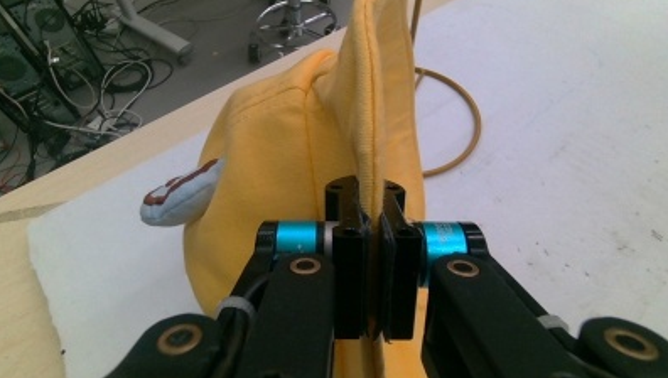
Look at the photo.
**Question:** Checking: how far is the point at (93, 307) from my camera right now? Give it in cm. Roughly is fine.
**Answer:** It's roughly 27 cm from the lens.

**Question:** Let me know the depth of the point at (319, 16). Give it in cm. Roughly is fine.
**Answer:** Roughly 147 cm from the viewpoint.

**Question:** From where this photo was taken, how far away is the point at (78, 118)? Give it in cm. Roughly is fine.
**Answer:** Its depth is about 126 cm.

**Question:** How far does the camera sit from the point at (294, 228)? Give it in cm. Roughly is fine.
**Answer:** I'd estimate 9 cm.

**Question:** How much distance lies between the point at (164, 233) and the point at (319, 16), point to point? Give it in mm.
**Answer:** Estimated: 1374 mm.

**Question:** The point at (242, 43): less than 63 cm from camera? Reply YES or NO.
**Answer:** NO

